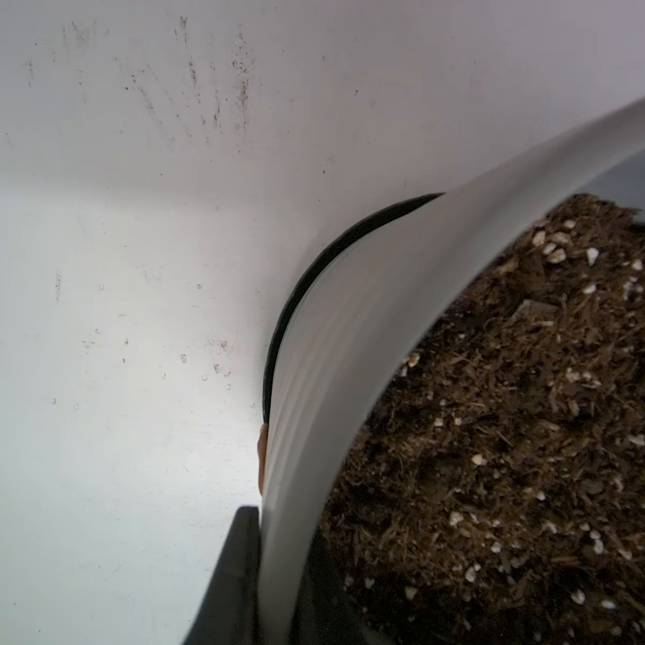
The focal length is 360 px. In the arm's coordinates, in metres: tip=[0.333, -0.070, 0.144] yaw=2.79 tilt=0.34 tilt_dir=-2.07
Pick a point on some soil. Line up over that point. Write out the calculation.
Soil: pixel (557, 495)
Spot straight below the gripper: (277, 522)
Offset right in the image ≈ 0.098 m
Offset up in the image ≈ -0.011 m, after correcting for the viewing angle (in raw pixels, the point is above the landing spot)
Image right, in the arm's axes = (cos(yaw), sin(yaw)) = (cos(2.79), sin(2.79)) = (-0.939, 0.344)
Image up, in the arm's axes = (-sin(yaw), cos(yaw)) = (-0.344, -0.939)
Move = offset right * image right + offset up * image up = 0.098 * (-0.939, 0.344) + (-0.011) * (-0.344, -0.939) = (-0.088, 0.044) m
New position = tip + move = (0.333, -0.070) + (-0.088, 0.044) = (0.245, -0.026) m
Length of the move = sqrt((-0.088)^2 + 0.044^2) = 0.098 m
Lined up to begin with (within 0.02 m)? 0.098 >= 0.02, so no
